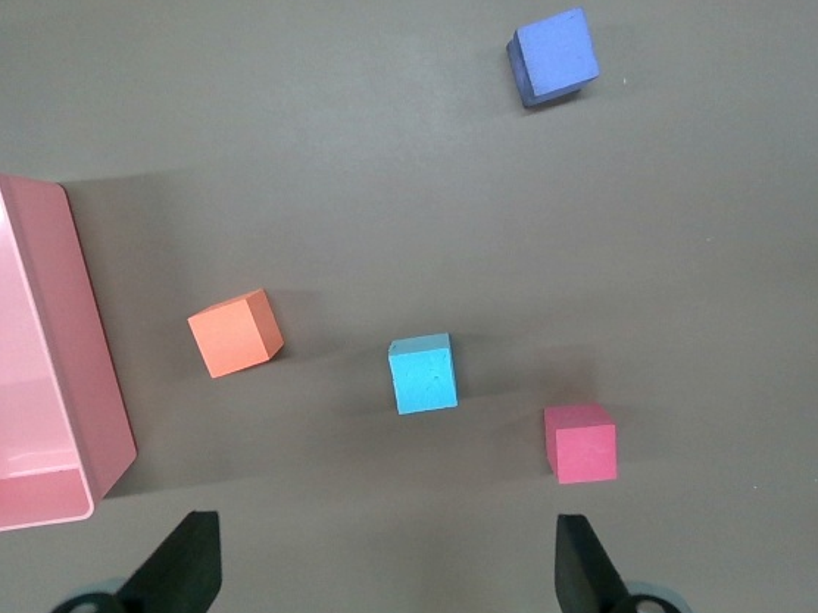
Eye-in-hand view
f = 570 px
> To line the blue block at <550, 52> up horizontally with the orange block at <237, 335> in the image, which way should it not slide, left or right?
right
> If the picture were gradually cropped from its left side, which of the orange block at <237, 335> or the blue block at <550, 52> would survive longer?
the blue block
